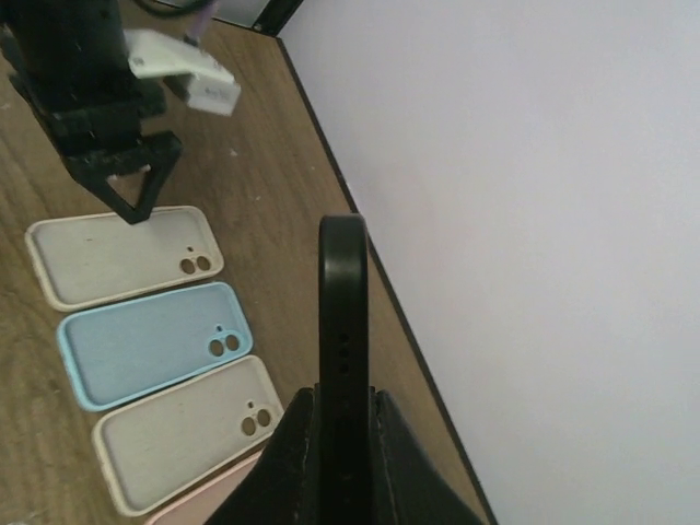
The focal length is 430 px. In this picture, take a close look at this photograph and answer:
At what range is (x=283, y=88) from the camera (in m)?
0.627

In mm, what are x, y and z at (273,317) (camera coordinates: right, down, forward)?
(-79, 59, 454)

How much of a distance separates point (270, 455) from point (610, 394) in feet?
1.703

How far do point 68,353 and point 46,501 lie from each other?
0.314 ft

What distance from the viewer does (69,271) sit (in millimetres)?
337

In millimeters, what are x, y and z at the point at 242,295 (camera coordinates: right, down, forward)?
(-108, 34, 438)

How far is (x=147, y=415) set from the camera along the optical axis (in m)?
0.330

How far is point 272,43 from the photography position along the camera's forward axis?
2.144ft

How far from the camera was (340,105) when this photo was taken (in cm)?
64.8

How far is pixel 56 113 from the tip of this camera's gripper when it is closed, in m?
0.234

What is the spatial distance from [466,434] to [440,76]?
1.596ft

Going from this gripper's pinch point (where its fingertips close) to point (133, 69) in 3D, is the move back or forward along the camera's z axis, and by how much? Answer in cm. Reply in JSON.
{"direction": "forward", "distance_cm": 16.6}

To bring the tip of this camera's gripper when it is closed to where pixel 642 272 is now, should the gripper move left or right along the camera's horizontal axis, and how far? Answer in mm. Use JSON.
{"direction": "right", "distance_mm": 299}

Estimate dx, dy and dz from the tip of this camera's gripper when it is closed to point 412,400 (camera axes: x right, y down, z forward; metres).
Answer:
(0.082, 0.144, 0.453)

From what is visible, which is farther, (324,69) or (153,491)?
(324,69)

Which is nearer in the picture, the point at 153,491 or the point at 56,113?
the point at 56,113

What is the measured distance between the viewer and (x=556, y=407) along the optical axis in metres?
0.512

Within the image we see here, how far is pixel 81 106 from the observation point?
23.4 cm

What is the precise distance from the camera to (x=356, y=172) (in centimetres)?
65.1

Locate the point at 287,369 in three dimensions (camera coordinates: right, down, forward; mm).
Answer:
(-63, 110, 440)

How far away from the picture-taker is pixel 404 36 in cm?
56.0

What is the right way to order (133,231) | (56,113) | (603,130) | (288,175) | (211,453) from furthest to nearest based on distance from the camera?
1. (288,175)
2. (603,130)
3. (133,231)
4. (211,453)
5. (56,113)

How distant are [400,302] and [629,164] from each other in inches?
13.14

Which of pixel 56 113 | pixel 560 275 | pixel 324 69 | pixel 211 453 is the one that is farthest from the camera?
pixel 324 69

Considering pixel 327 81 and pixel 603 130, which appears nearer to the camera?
pixel 603 130

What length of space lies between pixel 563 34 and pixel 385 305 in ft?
1.228

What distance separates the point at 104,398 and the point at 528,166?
0.473 m
